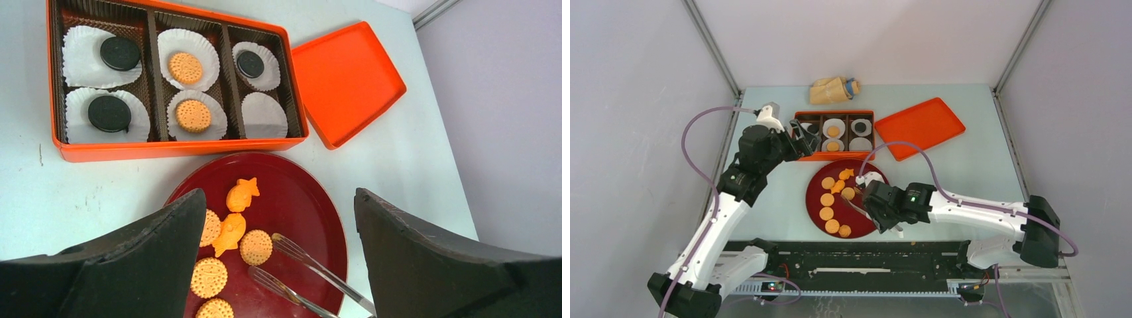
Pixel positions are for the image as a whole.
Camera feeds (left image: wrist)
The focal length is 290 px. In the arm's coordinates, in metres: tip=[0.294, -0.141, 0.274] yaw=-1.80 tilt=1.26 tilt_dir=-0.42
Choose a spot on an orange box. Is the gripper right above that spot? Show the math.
Orange box: pixel (165, 147)
Where the gripper would land: (178, 230)
Error right in the image ≈ -0.033 m
Error up in the image ≈ 0.091 m
Image right, in the arm's axes = (cos(yaw), sin(yaw)) = (cos(-1.80), sin(-1.80)) = (-0.227, -0.974)
Image up, in the arm's axes = (-sin(yaw), cos(yaw)) = (0.974, -0.227)
Move = error right · image right + error up · image up = -0.033 · (-0.227, -0.974) + 0.091 · (0.974, -0.227) = (0.096, 0.011) m
Goal = tip + move = (0.294, -0.141) + (0.096, 0.011) = (0.390, -0.130) m
Length of the move = √(0.096² + 0.011²) = 0.097 m
Lined up (within 0.02 m)? 0.097 ≥ 0.02, so no
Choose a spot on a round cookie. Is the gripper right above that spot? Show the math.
Round cookie: pixel (256, 246)
Where the gripper would land: (178, 230)
Error right in the image ≈ 0.105 m
Error up in the image ≈ -0.020 m
Image right, in the arm's axes = (cos(yaw), sin(yaw)) = (cos(-1.80), sin(-1.80)) = (-0.227, -0.974)
Image up, in the arm's axes = (-sin(yaw), cos(yaw)) = (0.974, -0.227)
Move = error right · image right + error up · image up = 0.105 · (-0.227, -0.974) + (-0.020) · (0.974, -0.227) = (-0.043, -0.098) m
Goal = tip + move = (0.294, -0.141) + (-0.043, -0.098) = (0.251, -0.239) m
Length of the move = √((-0.043)² + (-0.098)²) = 0.107 m
Lined up (within 0.02 m)? 0.107 ≥ 0.02, so no
